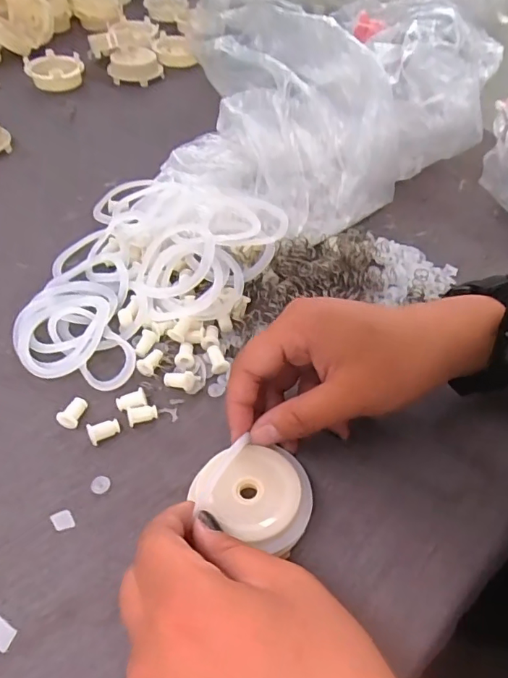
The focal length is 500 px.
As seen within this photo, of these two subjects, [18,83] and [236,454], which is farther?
[18,83]

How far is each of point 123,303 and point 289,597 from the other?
0.759 feet

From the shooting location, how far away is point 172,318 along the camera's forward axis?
0.317m

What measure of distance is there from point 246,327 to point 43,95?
39.1cm

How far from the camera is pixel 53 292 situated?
0.337 meters

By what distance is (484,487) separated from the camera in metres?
0.256

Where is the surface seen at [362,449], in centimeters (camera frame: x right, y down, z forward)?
(6.0, 6.2, 26.9)

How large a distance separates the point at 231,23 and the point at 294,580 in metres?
0.555

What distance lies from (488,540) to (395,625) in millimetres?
66

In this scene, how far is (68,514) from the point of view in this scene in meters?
0.244

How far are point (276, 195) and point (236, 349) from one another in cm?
14.6

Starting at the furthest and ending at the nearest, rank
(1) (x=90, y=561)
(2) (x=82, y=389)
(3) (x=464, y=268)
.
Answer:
(3) (x=464, y=268)
(2) (x=82, y=389)
(1) (x=90, y=561)

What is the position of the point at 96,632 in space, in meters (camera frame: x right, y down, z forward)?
(-0.067, 0.126, 0.209)

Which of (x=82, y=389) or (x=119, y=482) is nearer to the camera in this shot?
(x=119, y=482)

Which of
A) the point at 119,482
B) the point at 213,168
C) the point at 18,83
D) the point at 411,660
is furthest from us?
the point at 18,83

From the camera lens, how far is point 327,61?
463mm

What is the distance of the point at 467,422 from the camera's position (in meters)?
0.280

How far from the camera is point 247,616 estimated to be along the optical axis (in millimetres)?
146

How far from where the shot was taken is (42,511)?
24.6 cm

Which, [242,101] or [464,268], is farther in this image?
[242,101]

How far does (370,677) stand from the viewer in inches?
5.70

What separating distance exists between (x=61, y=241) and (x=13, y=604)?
260 mm

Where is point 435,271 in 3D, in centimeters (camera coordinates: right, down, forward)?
(13.4, -4.8, 36.6)
